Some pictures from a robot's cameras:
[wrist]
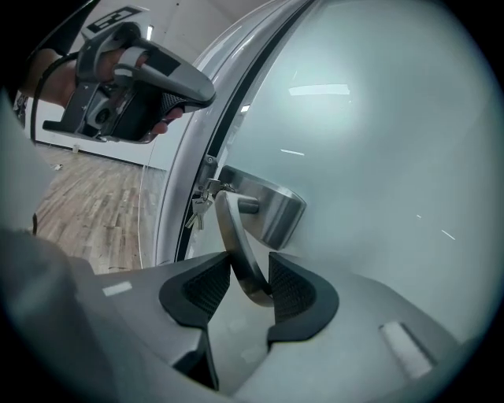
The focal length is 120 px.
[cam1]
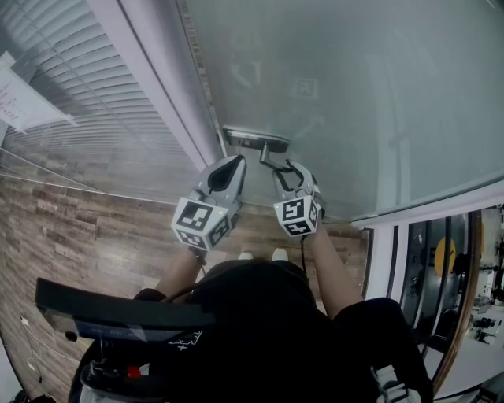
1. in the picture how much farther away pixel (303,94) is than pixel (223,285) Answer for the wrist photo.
3 centimeters.
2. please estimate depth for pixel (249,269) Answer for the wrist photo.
8 centimeters.
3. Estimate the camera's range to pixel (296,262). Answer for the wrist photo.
8 centimeters.
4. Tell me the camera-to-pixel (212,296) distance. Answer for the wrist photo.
7 centimeters.
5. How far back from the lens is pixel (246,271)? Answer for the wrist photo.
8 centimeters.
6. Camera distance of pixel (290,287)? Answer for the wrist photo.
7 centimeters.
